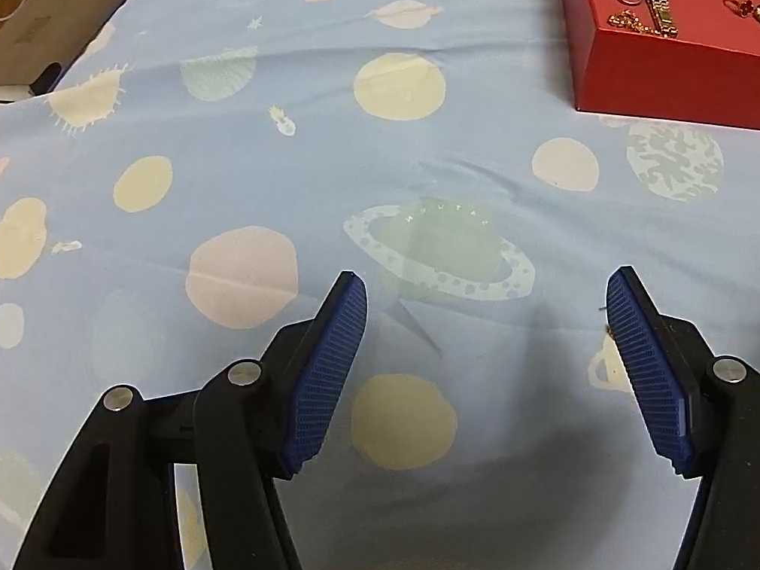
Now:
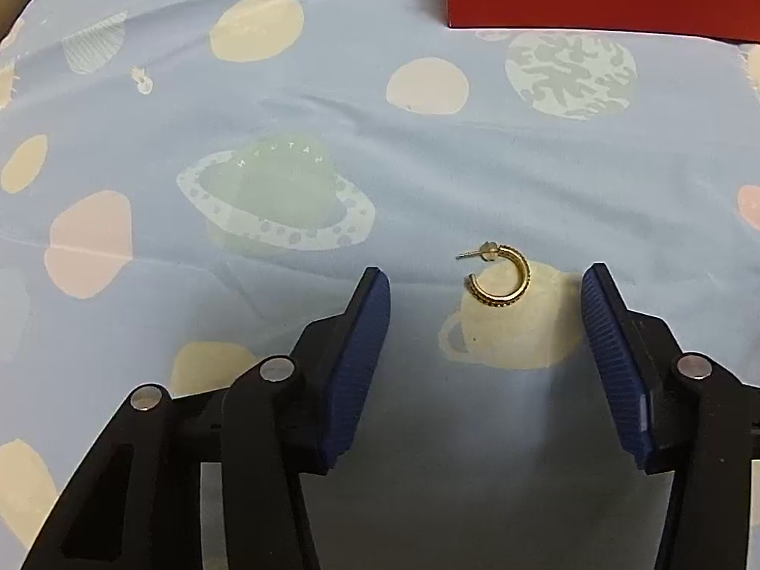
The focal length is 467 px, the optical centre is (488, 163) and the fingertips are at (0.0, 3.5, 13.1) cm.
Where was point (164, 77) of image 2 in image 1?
[307, 121]
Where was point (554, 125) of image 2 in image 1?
[665, 205]
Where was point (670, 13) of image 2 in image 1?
[748, 112]
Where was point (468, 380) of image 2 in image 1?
[610, 403]
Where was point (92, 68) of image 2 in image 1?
[217, 97]
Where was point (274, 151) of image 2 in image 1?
[441, 211]
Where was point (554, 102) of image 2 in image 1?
[664, 185]
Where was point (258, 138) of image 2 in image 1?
[421, 197]
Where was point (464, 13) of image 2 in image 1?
[589, 100]
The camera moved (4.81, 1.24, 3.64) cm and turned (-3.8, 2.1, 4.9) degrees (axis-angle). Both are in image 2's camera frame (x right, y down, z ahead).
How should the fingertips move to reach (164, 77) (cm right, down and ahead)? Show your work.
In image 1: (307, 121)
Lens distortion: too large to triangulate
Estimated depth: about 16.5 cm
Right of the camera: about -14.1 cm
Down from the camera: about -3.7 cm
Offset = (right, down, depth) - fingertips = (-14.1, -3.7, 16.5) - (0.0, 3.5, 13.1) = (-14.1, -7.2, 3.4) cm
Would closing now pinch that exact spot? no
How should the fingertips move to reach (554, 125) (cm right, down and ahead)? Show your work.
In image 1: (665, 205)
Lens distortion: too large to triangulate
Estimated depth: about 16.1 cm
Right of the camera = (x - centre x) * depth / focal length = (554 - 488) * 16.1 / 467 = 2.3 cm
Down from the camera = (y - centre y) * depth / focal length = (125 - 163) * 16.1 / 467 = -1.3 cm
Offset = (right, down, depth) - fingertips = (2.3, -1.3, 16.1) - (0.0, 3.5, 13.1) = (2.3, -4.8, 3.0) cm
Would closing now pinch that exact spot? no
